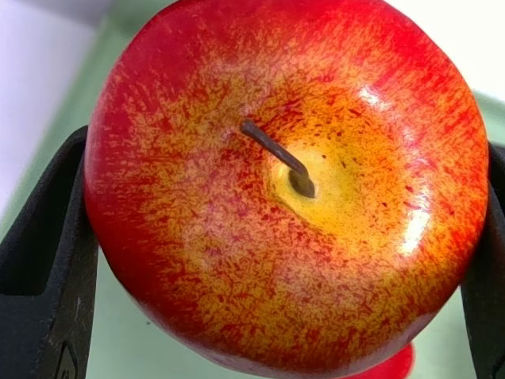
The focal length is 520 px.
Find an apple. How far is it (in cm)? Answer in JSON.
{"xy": [286, 162], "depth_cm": 8.0}
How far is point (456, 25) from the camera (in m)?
0.30
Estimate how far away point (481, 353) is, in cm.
8.9
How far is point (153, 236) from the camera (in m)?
0.08
